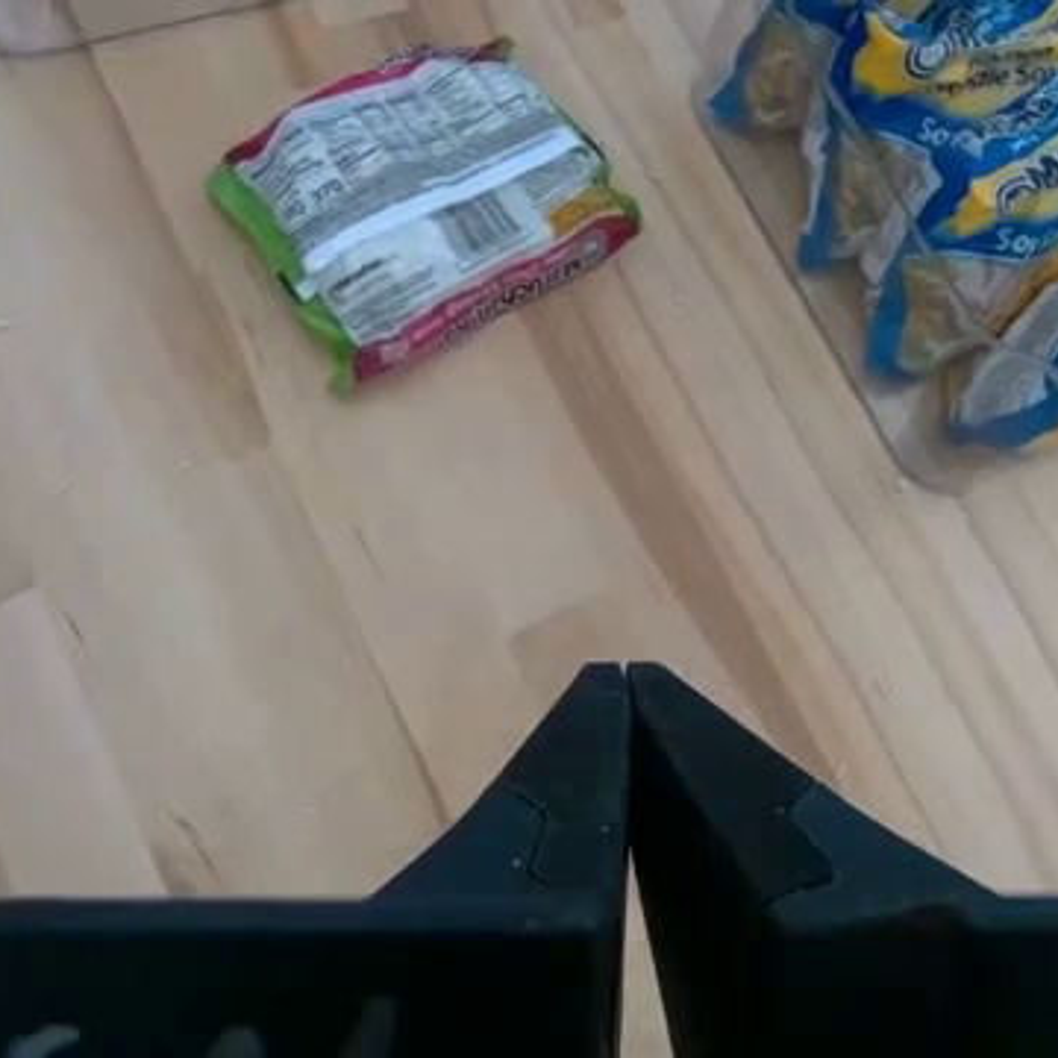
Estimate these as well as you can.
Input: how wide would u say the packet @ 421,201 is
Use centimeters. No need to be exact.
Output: Probably around 13 centimeters.
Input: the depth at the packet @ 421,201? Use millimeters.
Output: Maybe 354 millimeters.
